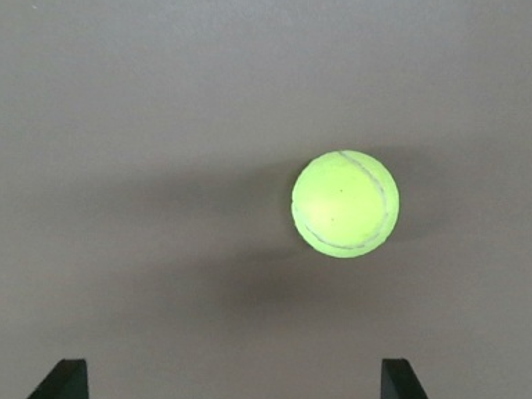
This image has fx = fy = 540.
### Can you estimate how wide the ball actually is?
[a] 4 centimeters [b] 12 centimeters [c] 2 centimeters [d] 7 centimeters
d

